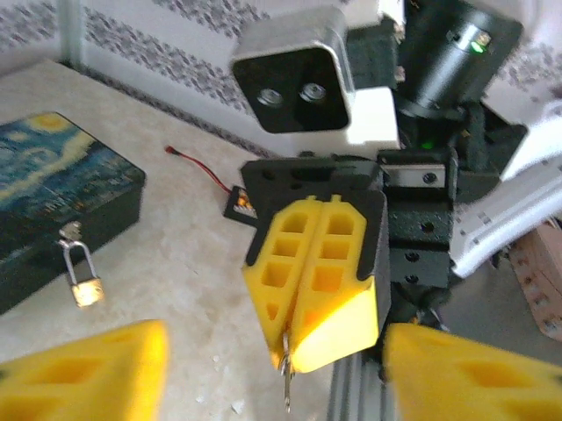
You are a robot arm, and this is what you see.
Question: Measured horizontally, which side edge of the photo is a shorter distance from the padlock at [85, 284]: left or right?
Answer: Left.

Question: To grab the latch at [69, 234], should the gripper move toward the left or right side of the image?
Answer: Left.

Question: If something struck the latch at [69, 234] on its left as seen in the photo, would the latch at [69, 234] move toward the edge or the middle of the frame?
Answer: The middle.

